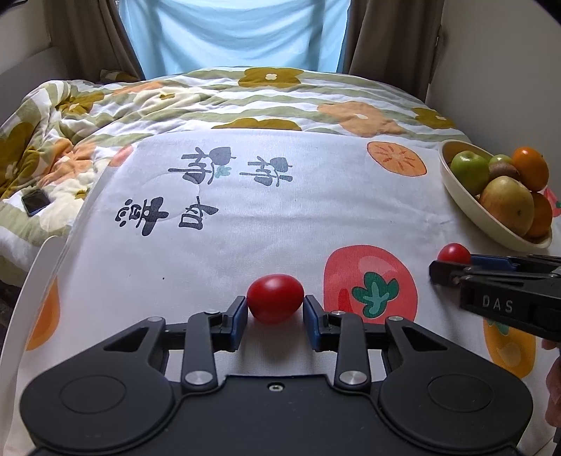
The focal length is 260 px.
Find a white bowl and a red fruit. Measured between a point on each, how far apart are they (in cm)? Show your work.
White bowl: at (495, 230), depth ~ 19.4 cm
Red fruit: at (275, 296), depth ~ 14.2 cm
Difference in the image plane ~ 22.5 cm
Depth difference = 19.4 - 14.2 = 5.2 cm
Total distance = sqrt(difference in the image plane**2 + depth difference**2) = sqrt(22.5**2 + 5.2**2) = 23.1 cm
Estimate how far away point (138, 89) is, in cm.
83.9
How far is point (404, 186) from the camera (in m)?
0.259
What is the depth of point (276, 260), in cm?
19.2
